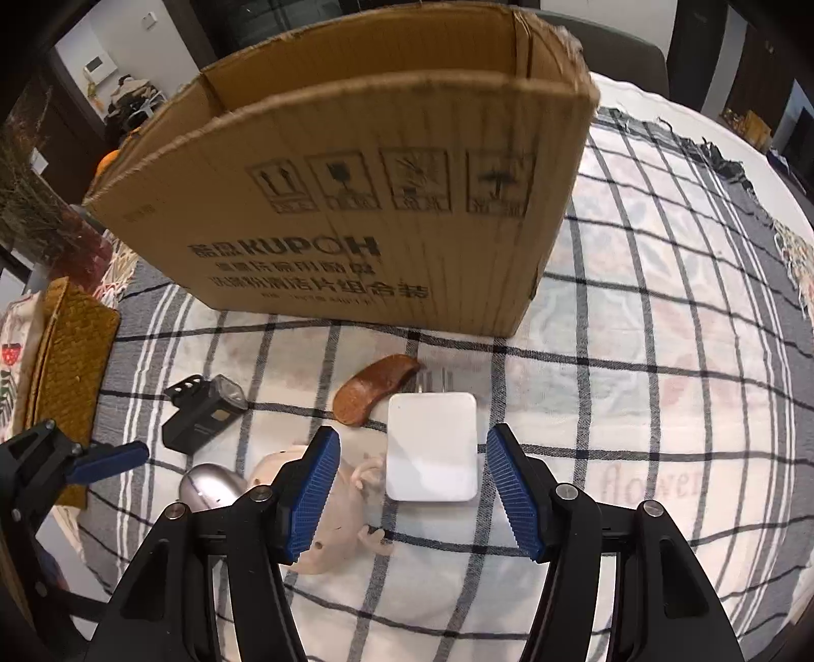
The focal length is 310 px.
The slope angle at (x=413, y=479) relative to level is 2°.
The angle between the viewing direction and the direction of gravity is 25°.
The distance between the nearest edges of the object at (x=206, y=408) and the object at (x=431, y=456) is 3.9 inches.
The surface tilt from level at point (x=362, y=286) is 88°.
